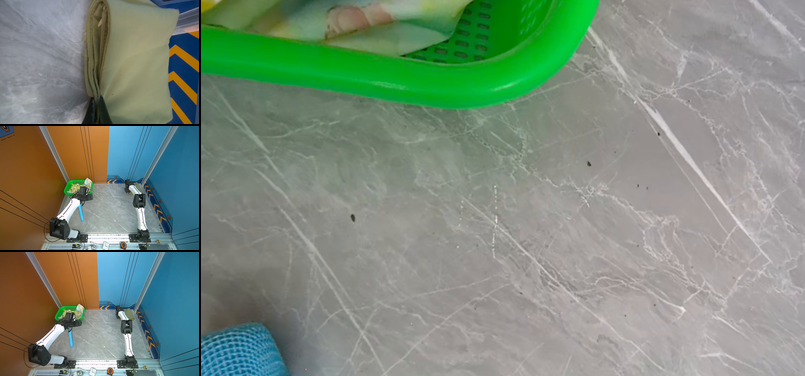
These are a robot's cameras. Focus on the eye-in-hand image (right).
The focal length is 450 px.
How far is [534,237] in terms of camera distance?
0.27m

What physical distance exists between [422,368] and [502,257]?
0.07 metres

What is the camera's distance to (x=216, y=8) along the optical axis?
220 millimetres

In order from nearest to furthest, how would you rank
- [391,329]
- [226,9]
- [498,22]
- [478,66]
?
1. [478,66]
2. [226,9]
3. [391,329]
4. [498,22]

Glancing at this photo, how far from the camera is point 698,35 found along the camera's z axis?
29.9 cm

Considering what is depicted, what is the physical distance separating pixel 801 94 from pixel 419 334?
11.68 inches

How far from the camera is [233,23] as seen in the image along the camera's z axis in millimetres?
228

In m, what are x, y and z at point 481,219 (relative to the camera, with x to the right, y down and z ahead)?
(-0.011, 0.018, 0.270)

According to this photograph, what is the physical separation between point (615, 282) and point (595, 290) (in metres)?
0.01

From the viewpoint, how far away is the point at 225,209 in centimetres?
26.8

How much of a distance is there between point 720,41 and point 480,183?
0.629 ft

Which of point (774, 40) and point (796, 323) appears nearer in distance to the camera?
point (796, 323)

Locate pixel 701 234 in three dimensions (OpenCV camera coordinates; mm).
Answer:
(129, 28, 271)

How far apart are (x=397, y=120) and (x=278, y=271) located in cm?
9.9

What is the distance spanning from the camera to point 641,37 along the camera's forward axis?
0.975 feet

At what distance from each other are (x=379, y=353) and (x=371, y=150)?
0.350 ft

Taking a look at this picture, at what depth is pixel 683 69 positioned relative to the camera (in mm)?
294

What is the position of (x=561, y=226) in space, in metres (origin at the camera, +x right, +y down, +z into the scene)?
(0.037, 0.022, 0.270)

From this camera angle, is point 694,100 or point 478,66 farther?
point 694,100

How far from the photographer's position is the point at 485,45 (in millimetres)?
287

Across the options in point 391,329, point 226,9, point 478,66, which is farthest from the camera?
point 391,329

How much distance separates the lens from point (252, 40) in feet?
0.60

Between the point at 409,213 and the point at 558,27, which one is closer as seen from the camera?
the point at 558,27
